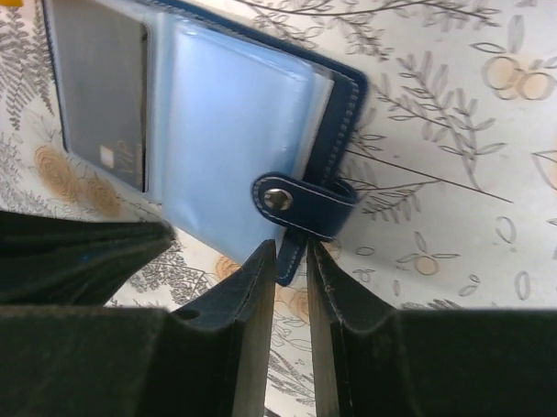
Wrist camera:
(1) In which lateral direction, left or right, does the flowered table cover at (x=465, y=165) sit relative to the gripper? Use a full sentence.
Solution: To line up with the flowered table cover at (x=465, y=165), the gripper must shift right.
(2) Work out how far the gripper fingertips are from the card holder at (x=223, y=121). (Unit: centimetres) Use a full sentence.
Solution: The gap from the gripper tips to the card holder at (x=223, y=121) is around 5.8 cm.
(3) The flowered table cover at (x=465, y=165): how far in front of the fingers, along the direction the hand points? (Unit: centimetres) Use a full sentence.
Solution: The along-axis distance from the fingertips to the flowered table cover at (x=465, y=165) works out to 0.8 cm.
